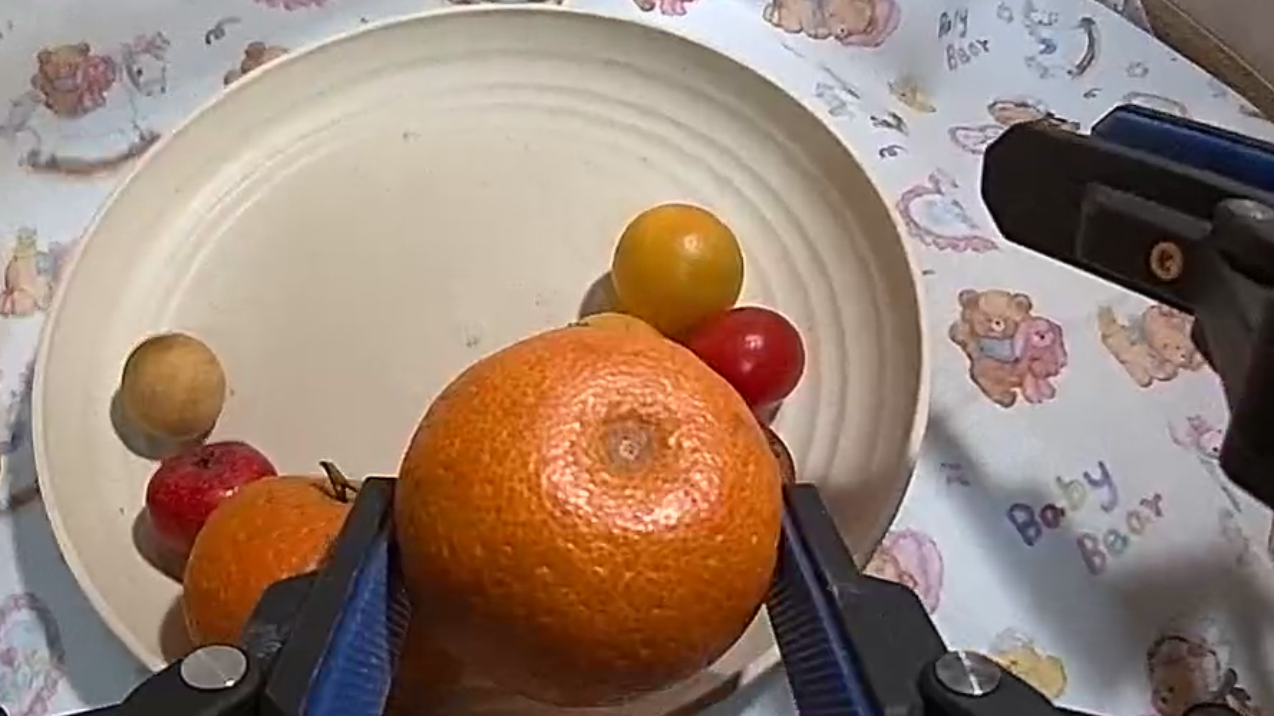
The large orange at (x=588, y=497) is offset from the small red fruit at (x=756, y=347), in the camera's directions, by 3 centimeters left, 1 centimeter down and 8 centimeters back.
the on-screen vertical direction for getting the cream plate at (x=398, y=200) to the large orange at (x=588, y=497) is down
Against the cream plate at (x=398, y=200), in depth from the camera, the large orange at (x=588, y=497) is closer.
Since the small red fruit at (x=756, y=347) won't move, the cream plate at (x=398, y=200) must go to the right in the image to meet it.
